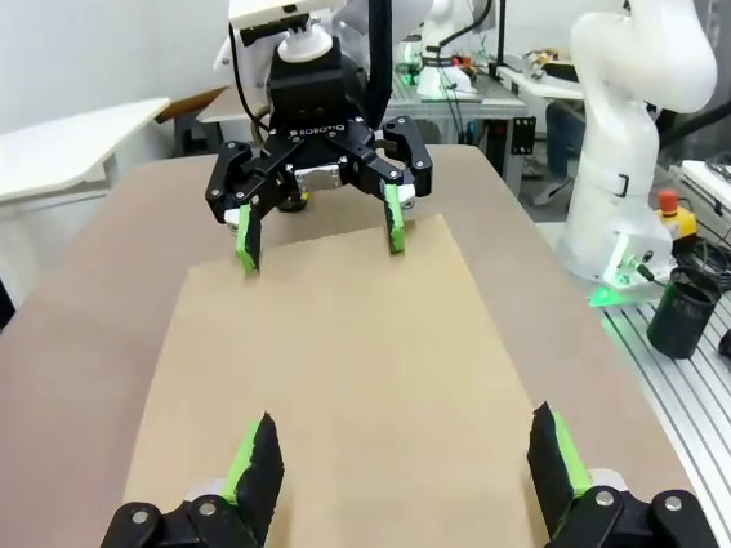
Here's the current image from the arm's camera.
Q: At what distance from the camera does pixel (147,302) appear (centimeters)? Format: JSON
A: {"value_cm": 42.1}
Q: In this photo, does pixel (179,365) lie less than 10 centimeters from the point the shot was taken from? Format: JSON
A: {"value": false}
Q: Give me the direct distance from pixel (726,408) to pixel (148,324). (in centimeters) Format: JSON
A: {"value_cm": 66.5}
